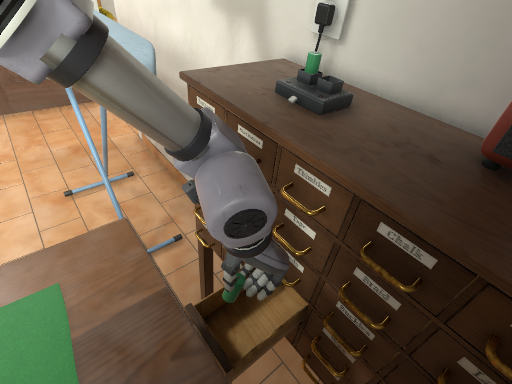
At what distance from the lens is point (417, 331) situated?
0.358 metres

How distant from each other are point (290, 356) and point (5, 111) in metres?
2.644

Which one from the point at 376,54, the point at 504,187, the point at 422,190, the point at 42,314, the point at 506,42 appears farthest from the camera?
the point at 376,54

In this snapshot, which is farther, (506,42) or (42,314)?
(506,42)

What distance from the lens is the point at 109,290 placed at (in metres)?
0.318

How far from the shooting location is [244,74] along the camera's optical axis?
61.6 centimetres

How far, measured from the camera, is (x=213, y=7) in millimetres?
916

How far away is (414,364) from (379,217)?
0.714 ft

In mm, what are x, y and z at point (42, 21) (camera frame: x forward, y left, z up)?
(168, 128, 102)

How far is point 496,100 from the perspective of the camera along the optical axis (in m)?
0.449

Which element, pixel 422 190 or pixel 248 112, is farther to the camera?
pixel 248 112

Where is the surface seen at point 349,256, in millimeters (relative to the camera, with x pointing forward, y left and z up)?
(406, -136, -94)

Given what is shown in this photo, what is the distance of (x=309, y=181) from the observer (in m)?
0.416

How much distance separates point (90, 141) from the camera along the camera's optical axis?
3.806 ft

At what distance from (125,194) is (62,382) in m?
1.489

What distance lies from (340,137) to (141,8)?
137.6 centimetres

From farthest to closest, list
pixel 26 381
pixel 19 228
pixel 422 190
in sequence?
1. pixel 19 228
2. pixel 422 190
3. pixel 26 381

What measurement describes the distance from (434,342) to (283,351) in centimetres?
81.4

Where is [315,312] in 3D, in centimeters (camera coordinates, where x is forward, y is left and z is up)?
(52.9, -11.2, -22.8)

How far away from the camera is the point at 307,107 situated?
0.493m

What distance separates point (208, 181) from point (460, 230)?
0.263m

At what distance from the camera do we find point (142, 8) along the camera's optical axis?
132.2 cm
